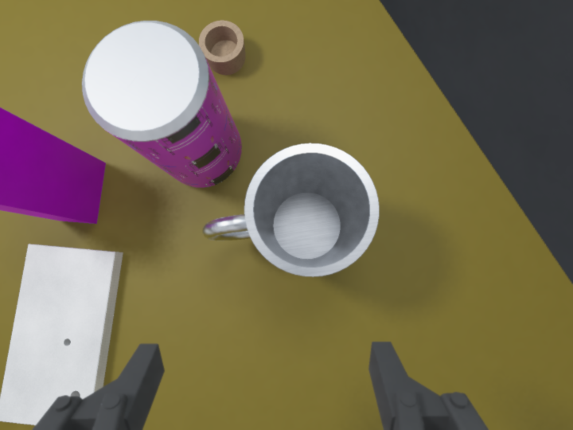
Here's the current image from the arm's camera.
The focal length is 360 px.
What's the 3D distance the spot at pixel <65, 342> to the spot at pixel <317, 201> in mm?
roughly 222 mm
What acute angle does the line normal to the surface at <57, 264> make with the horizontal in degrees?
roughly 90°
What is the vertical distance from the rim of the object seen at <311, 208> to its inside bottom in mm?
roughly 88 mm
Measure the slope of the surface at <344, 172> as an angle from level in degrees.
roughly 88°
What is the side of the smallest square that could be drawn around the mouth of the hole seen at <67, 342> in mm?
roughly 6 mm
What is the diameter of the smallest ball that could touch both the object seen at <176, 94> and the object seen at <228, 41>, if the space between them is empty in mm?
roughly 34 mm
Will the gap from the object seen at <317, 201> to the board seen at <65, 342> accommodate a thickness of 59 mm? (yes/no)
yes
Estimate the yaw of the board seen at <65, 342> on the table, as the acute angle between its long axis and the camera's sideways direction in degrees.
roughly 85°
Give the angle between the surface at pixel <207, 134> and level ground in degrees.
roughly 90°
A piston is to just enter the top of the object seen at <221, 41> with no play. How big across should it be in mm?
roughly 26 mm
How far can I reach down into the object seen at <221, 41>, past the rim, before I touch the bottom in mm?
roughly 17 mm
